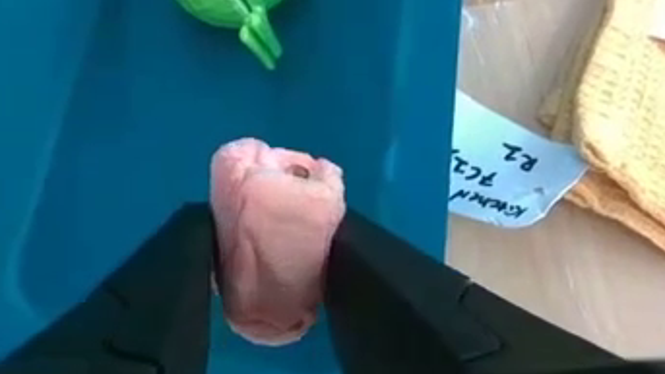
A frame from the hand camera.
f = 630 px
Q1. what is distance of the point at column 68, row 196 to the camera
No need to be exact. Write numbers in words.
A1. eight inches

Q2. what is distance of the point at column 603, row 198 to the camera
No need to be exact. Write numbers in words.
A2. seven inches

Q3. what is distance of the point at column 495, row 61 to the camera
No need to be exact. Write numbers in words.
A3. eight inches

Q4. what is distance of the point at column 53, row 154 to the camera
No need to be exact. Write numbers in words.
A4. eight inches

